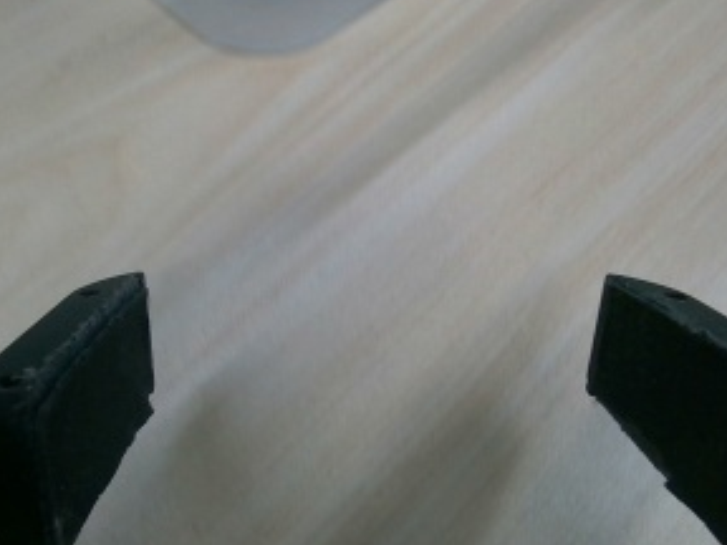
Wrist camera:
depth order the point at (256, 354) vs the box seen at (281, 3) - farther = box seen at (281, 3)
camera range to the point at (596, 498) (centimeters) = 11.5
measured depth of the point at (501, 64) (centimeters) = 16.5
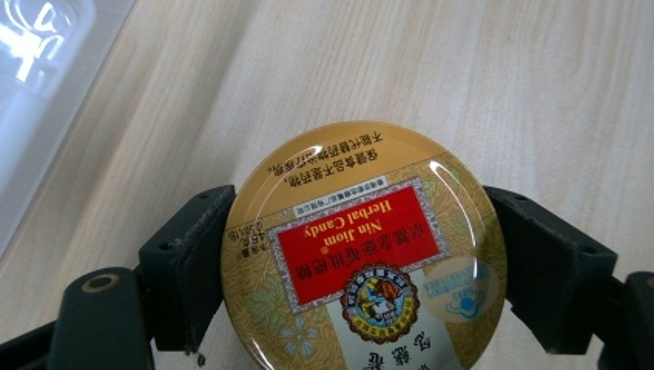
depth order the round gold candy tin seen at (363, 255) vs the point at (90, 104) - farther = point at (90, 104)
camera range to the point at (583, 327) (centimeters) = 6.7
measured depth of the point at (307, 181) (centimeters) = 7.8
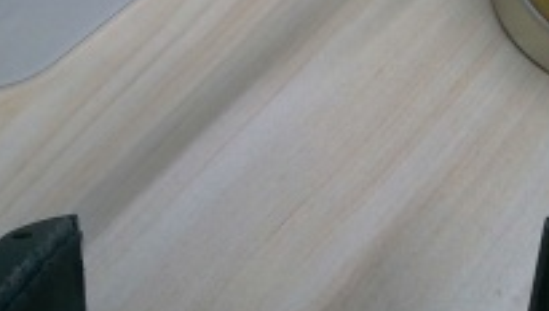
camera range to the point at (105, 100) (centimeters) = 15.7
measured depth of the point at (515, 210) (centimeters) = 15.7
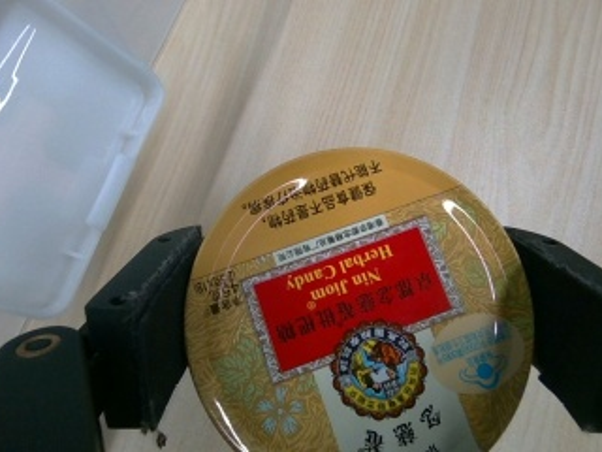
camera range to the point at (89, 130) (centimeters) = 10.9
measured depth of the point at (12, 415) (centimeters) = 5.1
